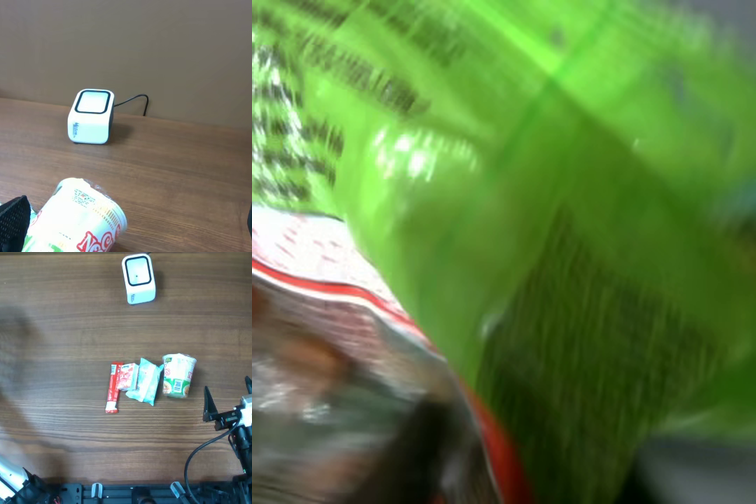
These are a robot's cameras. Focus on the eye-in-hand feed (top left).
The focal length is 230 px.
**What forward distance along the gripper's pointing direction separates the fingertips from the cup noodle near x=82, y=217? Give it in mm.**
91 millimetres ahead.

